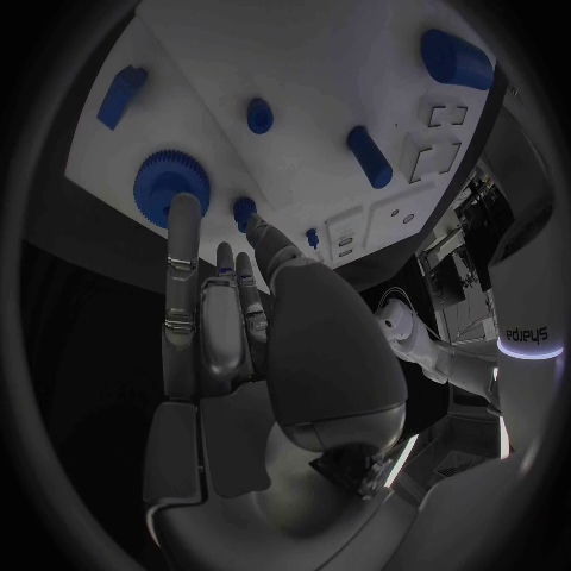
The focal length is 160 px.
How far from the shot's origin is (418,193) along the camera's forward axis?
0.160 metres

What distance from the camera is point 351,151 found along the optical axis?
0.325 ft

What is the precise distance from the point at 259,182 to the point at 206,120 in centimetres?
5.2

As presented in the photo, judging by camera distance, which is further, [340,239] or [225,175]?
[340,239]

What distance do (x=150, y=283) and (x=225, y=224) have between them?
0.168m

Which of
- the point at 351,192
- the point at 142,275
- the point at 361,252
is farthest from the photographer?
the point at 361,252

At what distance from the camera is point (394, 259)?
0.424 meters

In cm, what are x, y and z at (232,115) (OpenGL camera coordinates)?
(-2.6, 7.4, -6.6)

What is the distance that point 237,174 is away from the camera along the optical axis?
0.113 metres

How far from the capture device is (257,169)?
0.100 meters

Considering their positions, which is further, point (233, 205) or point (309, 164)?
point (233, 205)

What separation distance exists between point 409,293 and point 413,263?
0.244 meters

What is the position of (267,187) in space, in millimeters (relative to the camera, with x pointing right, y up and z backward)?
(-11, 61, -116)

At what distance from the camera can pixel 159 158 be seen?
73 millimetres

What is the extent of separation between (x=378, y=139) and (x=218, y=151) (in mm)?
122

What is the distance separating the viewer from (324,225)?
0.666 ft

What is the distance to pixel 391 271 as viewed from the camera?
53.3cm

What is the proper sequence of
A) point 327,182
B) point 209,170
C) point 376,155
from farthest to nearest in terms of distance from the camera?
1. point 327,182
2. point 209,170
3. point 376,155

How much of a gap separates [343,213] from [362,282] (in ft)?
1.398

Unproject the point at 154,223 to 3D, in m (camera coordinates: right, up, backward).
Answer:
(-0.103, 0.040, -0.102)

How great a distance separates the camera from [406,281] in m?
1.288

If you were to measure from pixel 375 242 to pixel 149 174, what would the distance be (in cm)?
32.3

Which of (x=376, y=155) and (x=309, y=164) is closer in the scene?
(x=376, y=155)
